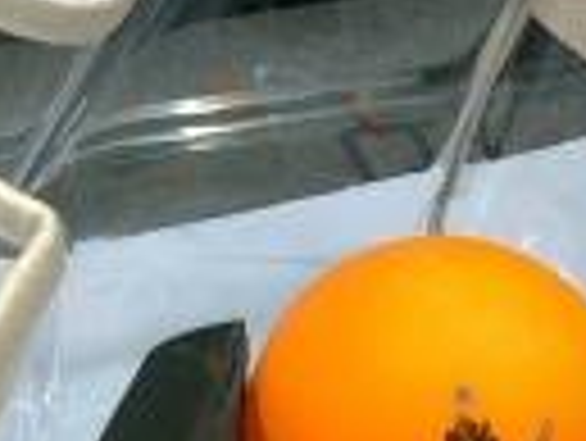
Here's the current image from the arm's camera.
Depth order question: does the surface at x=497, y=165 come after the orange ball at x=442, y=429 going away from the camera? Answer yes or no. yes
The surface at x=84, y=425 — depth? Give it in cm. 34.5 centimeters
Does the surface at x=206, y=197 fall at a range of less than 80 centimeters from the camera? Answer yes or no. yes
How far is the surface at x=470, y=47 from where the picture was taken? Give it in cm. 29.2 centimeters
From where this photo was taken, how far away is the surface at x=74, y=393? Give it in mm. 353 millimeters
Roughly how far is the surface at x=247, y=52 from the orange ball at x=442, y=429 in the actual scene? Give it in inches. 9.1 inches
